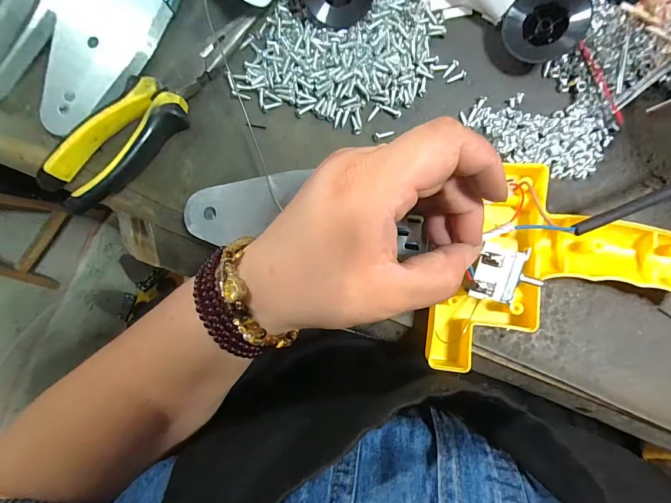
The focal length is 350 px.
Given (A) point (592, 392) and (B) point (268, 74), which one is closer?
(A) point (592, 392)

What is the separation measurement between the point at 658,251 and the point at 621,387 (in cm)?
8.6

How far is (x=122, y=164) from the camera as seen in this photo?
0.233 meters

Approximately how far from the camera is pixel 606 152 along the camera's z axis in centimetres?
22.5

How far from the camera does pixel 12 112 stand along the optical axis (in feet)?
0.916

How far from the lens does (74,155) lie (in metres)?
0.238

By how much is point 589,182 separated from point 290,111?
20.6 centimetres

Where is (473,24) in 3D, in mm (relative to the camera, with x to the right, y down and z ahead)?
(100, -163, 247)

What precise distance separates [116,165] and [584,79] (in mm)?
317

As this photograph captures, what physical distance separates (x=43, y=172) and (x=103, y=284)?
0.950 m

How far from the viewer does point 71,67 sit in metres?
0.251

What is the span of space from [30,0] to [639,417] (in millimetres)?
488

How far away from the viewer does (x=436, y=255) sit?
0.159m

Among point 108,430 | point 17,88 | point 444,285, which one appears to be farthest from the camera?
point 17,88

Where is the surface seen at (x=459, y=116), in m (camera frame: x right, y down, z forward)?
(0.086, -0.094, 0.240)

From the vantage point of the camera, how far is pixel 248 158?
253 millimetres

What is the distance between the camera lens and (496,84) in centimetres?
24.1

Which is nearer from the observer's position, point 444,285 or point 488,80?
point 444,285

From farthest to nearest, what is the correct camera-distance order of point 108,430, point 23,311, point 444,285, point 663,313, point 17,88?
point 23,311 → point 17,88 → point 663,313 → point 108,430 → point 444,285

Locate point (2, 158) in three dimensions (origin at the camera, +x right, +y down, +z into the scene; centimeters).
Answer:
(-24.5, -6.9, 26.3)

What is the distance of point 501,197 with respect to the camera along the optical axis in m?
0.149

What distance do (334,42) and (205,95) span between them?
0.329 feet

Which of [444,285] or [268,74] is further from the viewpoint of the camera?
[268,74]
